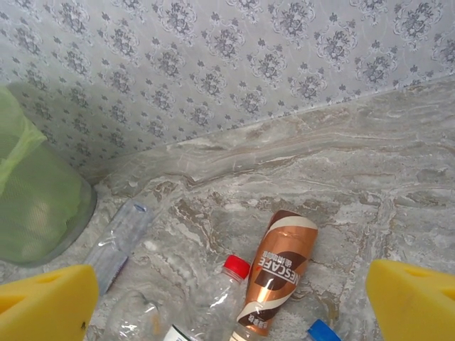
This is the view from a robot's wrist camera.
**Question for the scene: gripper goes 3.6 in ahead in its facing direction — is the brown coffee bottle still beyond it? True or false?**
true

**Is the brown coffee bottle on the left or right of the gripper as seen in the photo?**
right

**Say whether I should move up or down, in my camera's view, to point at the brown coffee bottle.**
down

